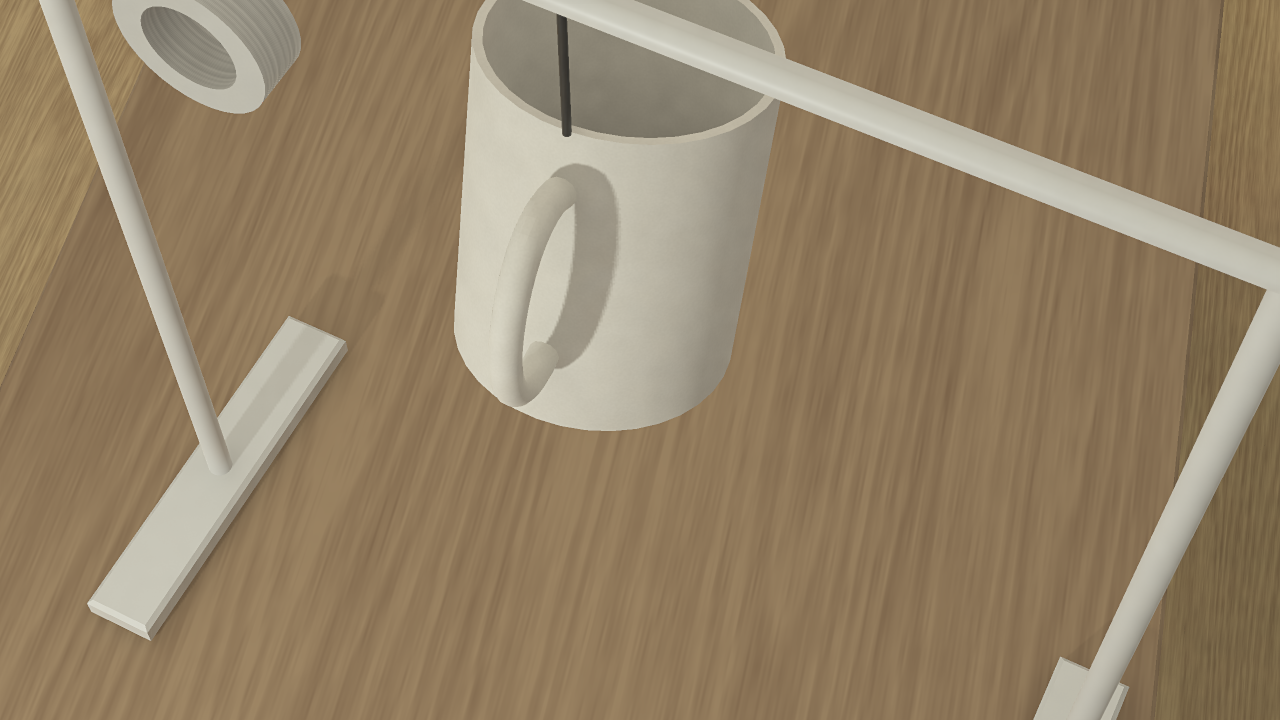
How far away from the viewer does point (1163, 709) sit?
5.883ft

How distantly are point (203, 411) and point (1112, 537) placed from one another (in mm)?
389

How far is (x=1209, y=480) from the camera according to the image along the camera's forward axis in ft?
1.818

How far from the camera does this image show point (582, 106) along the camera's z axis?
0.672 metres

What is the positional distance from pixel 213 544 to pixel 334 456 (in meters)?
0.066

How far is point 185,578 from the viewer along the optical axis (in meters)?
0.878

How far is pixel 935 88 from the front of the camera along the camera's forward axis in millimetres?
1029

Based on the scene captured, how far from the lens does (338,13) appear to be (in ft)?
3.456

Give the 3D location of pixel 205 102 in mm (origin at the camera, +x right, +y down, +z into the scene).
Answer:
(-128, -76, 615)

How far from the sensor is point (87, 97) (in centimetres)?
68.1

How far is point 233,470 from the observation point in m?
0.902

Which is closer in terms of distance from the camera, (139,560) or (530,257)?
(530,257)

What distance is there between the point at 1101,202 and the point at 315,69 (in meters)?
0.619

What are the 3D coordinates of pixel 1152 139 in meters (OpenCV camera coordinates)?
(0.249, -0.107, 1.013)

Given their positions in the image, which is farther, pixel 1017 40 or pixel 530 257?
pixel 1017 40

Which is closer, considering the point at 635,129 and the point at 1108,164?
the point at 635,129

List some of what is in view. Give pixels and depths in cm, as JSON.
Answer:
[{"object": "mug", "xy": [606, 216], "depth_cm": 59.1}]

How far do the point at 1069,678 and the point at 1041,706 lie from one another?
0.68 inches
